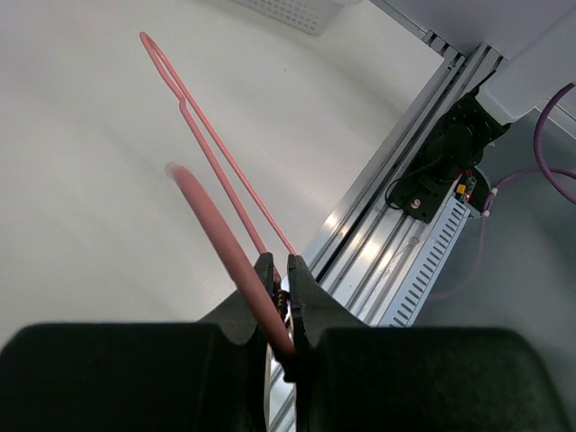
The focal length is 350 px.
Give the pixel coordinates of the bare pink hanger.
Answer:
(227, 247)

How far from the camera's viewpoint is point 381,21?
618mm

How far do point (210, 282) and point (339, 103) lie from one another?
33.0 centimetres

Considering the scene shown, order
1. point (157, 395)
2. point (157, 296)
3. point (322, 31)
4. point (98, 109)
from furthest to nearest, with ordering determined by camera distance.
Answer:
point (322, 31) → point (98, 109) → point (157, 296) → point (157, 395)

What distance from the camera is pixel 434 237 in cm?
50.4

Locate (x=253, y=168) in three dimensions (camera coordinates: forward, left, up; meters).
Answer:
(0.472, 0.048, 0.068)

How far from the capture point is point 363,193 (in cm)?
50.1

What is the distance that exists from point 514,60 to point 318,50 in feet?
0.981

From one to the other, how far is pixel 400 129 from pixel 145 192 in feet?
1.281

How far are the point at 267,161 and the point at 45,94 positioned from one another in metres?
0.291

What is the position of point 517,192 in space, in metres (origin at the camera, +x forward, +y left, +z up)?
(0.570, -0.375, 0.045)

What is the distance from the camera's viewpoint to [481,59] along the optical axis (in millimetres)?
650

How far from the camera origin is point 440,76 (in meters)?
0.616

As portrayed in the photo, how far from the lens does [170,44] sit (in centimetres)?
50.0

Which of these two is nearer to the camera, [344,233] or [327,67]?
[344,233]

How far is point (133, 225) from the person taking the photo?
0.414 metres

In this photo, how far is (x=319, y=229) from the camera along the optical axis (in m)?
0.467

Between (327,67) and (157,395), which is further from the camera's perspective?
(327,67)
